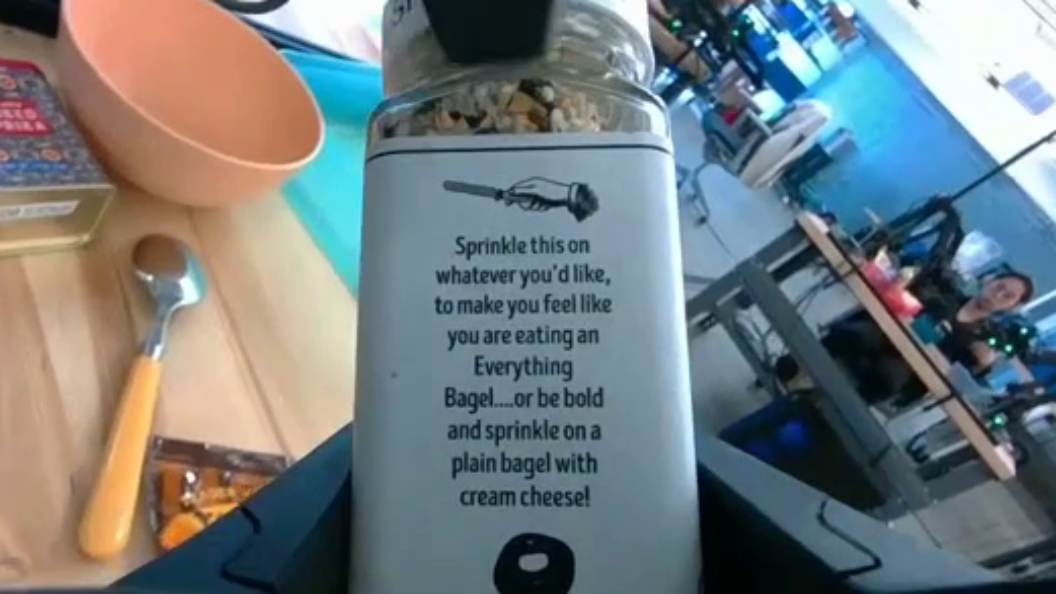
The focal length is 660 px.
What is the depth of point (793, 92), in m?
4.383
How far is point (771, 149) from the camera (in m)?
4.381
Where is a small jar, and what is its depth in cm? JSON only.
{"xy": [570, 100], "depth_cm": 9.0}
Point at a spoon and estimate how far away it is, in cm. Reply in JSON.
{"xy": [165, 262], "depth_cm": 36.1}
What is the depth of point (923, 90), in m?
3.922
